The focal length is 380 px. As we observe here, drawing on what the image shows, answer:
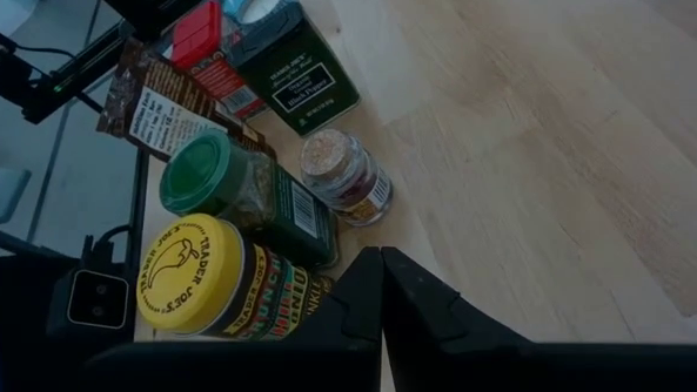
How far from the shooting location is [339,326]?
62 millimetres

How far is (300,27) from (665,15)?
0.720ft

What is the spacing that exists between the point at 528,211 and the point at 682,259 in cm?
6.9

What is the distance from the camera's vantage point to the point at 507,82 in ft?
0.84

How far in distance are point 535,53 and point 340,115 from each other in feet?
0.48

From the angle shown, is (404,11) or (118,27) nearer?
(404,11)

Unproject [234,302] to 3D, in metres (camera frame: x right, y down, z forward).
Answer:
(-0.046, 0.043, 0.154)

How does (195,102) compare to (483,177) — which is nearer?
(483,177)

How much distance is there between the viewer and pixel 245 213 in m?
0.18

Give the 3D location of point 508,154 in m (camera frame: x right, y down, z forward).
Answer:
(0.098, -0.025, 0.234)

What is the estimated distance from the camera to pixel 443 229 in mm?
232

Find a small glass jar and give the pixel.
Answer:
[339, 167]

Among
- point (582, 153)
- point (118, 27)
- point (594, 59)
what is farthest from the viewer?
point (118, 27)

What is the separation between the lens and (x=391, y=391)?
0.20 meters

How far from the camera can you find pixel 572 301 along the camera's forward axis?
0.611 feet

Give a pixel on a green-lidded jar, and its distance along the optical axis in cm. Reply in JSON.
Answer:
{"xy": [201, 175], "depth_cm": 17.6}

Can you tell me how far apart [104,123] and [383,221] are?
0.18m

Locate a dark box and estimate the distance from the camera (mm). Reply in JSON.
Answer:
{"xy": [295, 68], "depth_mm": 263}

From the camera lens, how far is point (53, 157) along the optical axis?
242.1cm

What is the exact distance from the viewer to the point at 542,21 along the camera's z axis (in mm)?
265

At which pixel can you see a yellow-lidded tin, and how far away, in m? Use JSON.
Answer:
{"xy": [190, 274], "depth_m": 0.151}
